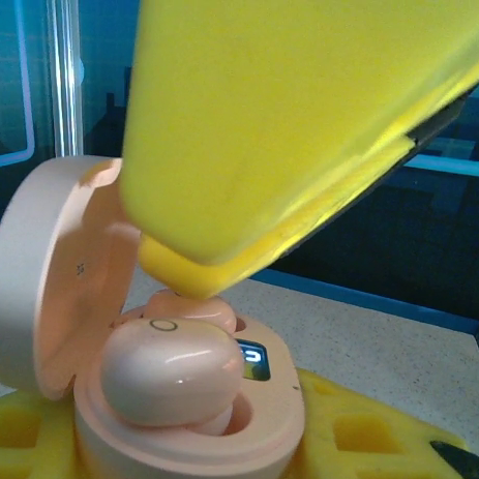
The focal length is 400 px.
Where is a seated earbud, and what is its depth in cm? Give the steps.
Position in the image: (171, 371)
Edge pixels: (101, 365), (240, 381)
Size in pixels = √((240 − 101)² + (381 − 365)²) = 140 px
Physical size ≈ 1.9 cm
Distance = focal length × physical size ÷ size in pixels = 400 × 1.9 ÷ 140 = 5.4 cm
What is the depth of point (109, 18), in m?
0.660
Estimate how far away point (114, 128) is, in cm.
73.0
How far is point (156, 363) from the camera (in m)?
0.051
